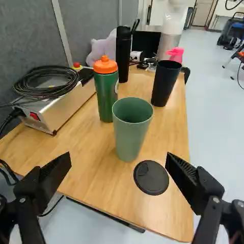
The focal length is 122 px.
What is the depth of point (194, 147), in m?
1.250
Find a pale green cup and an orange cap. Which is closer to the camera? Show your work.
Pale green cup: at (130, 133), depth ≈ 24.8 cm
Orange cap: at (105, 66), depth ≈ 32.2 cm
Depths: 24.8 < 32.2
Answer: pale green cup
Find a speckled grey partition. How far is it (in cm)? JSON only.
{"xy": [1, 55], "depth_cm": 37.3}
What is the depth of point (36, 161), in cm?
34.8
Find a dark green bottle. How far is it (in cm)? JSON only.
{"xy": [107, 97], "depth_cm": 37.9}
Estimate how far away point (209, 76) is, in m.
2.427
